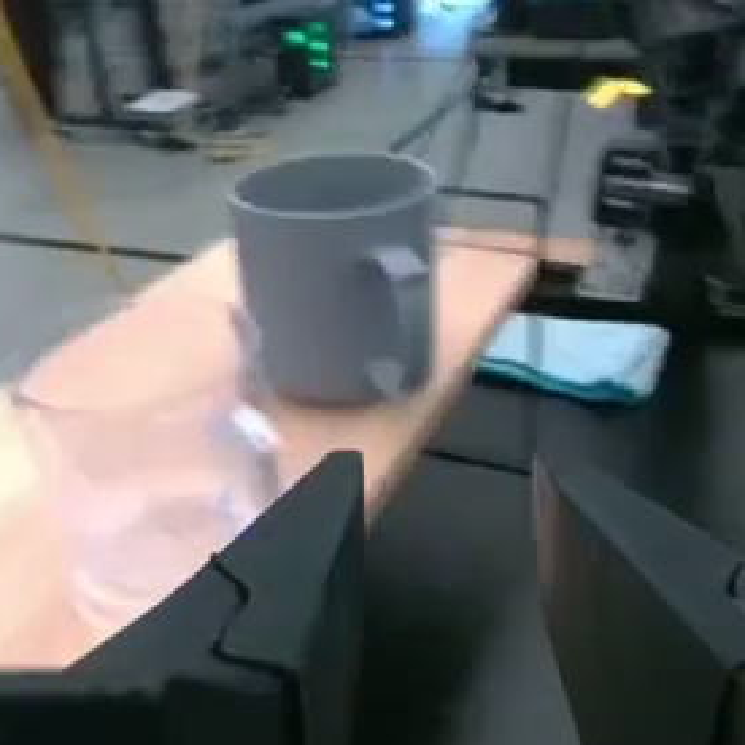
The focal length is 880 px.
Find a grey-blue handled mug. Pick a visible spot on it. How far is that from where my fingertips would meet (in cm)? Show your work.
Where the fingertips would meet: at (452, 497), depth: about 11.0 cm
Grey-blue handled mug: at (336, 276), depth: about 33.7 cm
Forward = object depth - fingertip depth = 33.7 - 11.0 = 22.7 cm
Right of the fingertips: about -2.4 cm
Down from the fingertips: about -4.5 cm
Total distance = sqrt(forward^2 + right^2 + down^2) = sqrt(22.7^2 + (-2.4)^2 + (-4.5)^2) = 23.3 cm
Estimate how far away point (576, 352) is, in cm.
69.6
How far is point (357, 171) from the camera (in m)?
0.393
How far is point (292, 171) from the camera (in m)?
0.395
